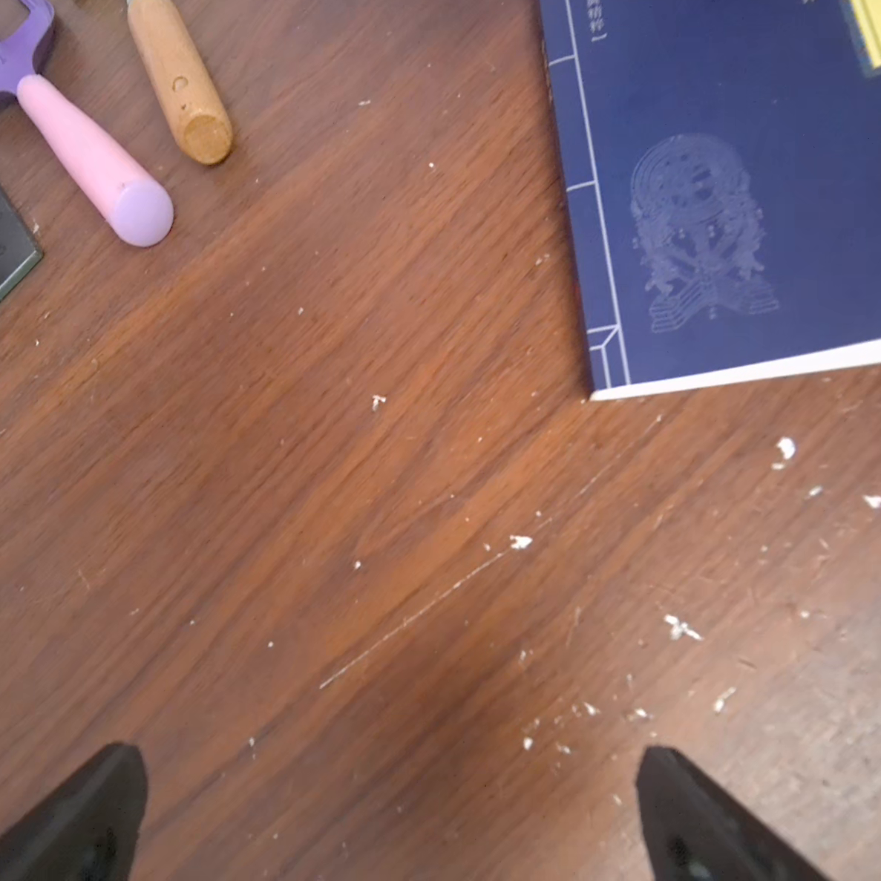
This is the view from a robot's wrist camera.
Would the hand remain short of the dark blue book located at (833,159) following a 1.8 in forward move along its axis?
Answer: yes
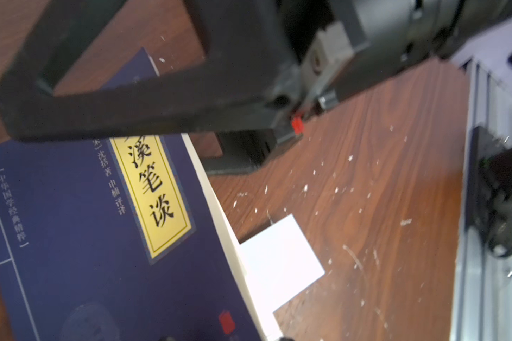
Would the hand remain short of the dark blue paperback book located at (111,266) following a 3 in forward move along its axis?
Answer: no
